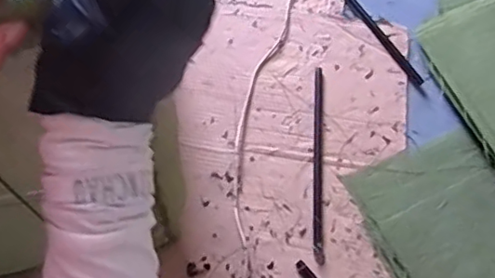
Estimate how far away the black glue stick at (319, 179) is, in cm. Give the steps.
Edges: (319, 67), (317, 263)
Actual span ~ 27.3 cm
Apparent span = sqrt((319 - 317)**2 + (263 - 67)**2) = 196 px
Focal length ~ 570 px
Depth = focal length * actual span / apparent span = 570 * 27.3 / 196 = 79.4 cm
